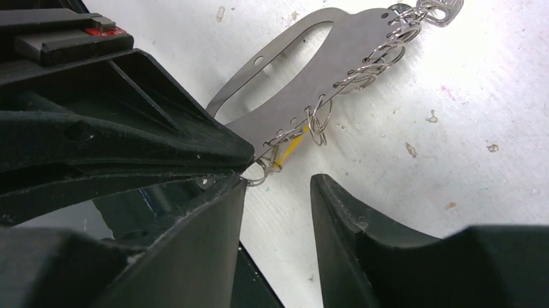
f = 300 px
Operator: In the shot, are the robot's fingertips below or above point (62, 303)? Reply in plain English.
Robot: In the shot, the robot's fingertips are above point (62, 303).
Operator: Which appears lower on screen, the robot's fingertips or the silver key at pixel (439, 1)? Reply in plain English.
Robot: In the 2D image, the robot's fingertips appear lower than the silver key at pixel (439, 1).
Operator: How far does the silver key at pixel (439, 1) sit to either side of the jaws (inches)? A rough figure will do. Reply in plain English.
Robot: The lateral shift required before the jaws line up with the silver key at pixel (439, 1) is 4in right.
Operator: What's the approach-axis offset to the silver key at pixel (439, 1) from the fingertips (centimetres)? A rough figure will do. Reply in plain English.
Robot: The forward distance from the fingertips along the tool axis to the silver key at pixel (439, 1) is 9cm.
